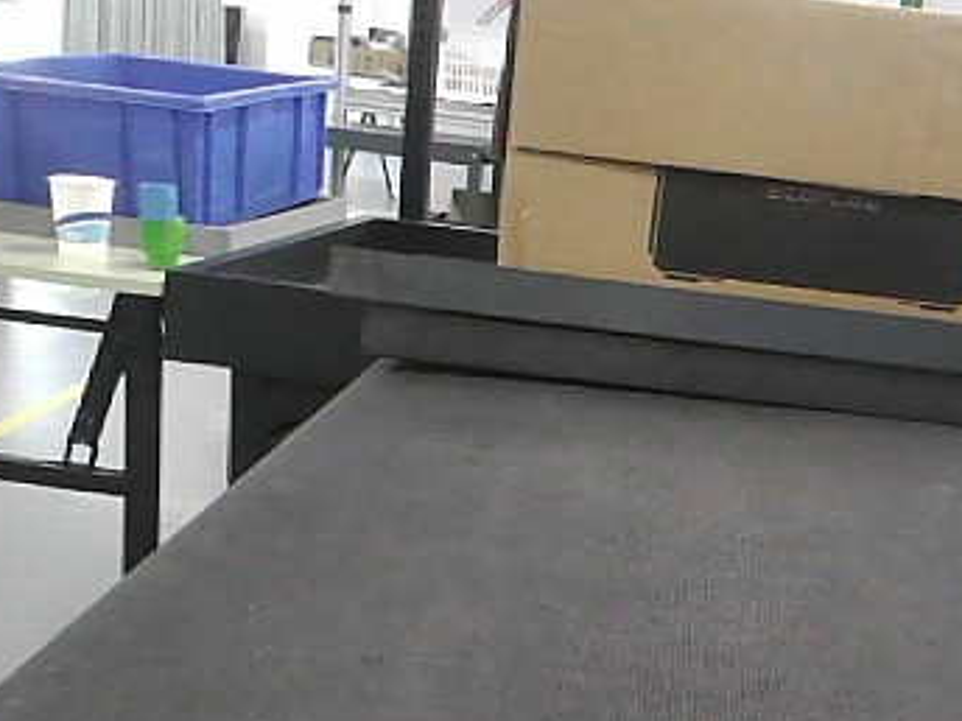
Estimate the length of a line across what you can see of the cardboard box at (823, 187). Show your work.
Actual size ≈ 21.1 cm
Opposite edges: (811, 301), (845, 4)
Size in pixels = √((845 − 811)² + (301 − 4)²) = 299 px
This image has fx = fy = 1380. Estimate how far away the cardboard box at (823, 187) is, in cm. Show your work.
Distance = focal length × actual size / size in pixels = 1380 × 21.1 / 299 = 97.4 cm
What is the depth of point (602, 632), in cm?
57.3
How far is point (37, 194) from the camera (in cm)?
153.2
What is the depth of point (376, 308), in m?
0.98
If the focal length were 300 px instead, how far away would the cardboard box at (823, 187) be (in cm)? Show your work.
Distance = focal length × actual size / size in pixels = 300 × 21.1 / 299 = 21.2 cm
